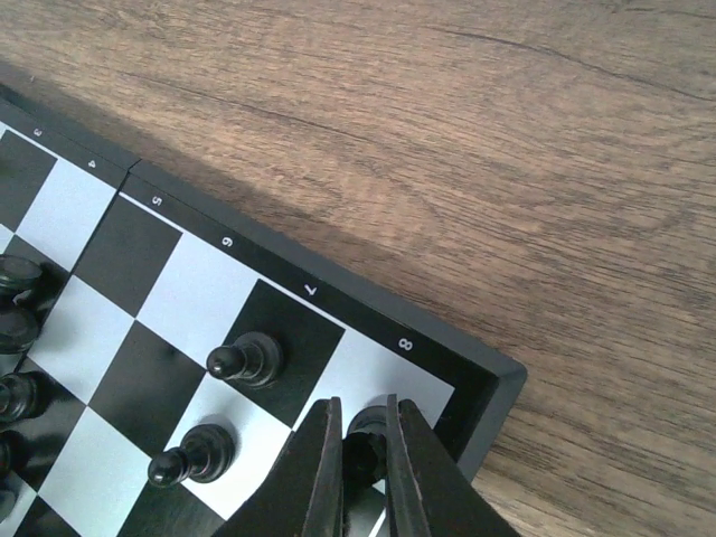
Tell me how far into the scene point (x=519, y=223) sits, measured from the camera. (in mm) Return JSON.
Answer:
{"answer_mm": 131}
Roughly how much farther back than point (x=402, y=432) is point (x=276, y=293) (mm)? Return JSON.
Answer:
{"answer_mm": 54}
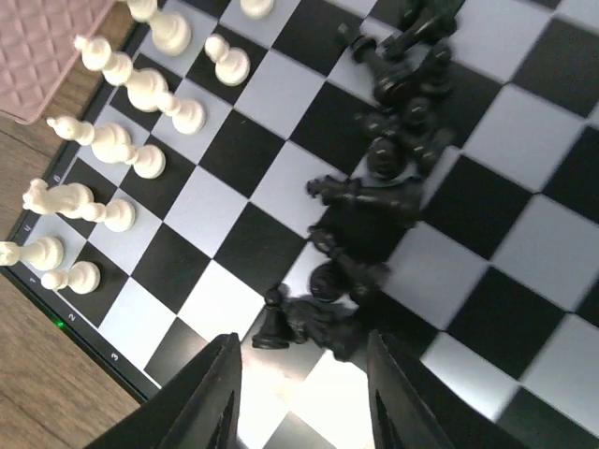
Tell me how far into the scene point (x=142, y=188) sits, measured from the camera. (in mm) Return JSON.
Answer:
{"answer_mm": 178}
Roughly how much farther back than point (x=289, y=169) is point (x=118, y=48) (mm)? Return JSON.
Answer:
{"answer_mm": 30}
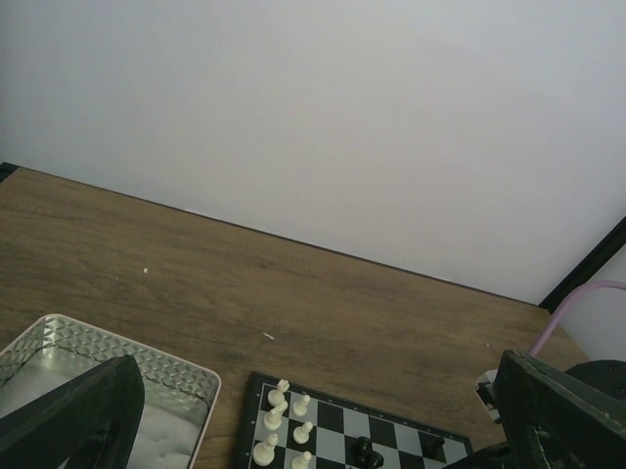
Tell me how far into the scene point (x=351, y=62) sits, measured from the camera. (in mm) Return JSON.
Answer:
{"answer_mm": 578}
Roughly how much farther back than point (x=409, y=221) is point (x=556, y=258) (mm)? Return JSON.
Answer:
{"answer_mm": 125}
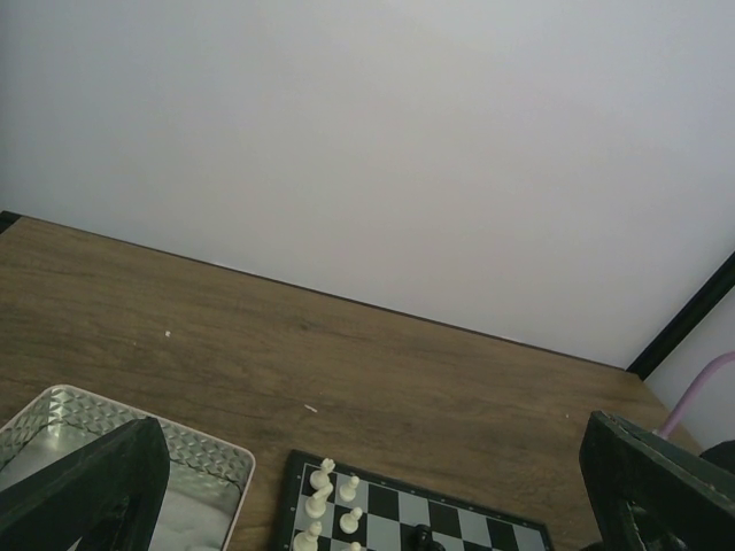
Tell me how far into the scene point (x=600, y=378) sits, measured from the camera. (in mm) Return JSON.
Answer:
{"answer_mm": 855}
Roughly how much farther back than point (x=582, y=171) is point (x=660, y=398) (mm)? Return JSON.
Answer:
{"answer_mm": 222}
